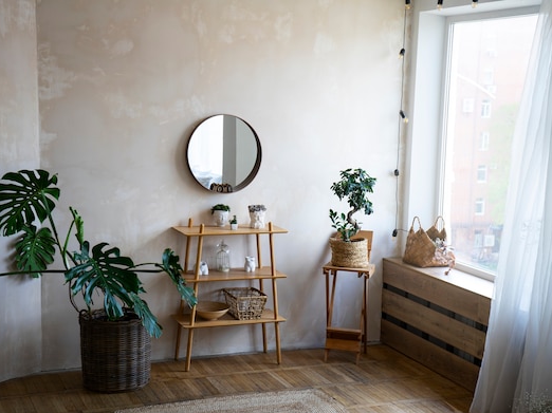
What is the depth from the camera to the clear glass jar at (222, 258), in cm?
505.5
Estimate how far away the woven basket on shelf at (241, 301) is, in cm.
494.9
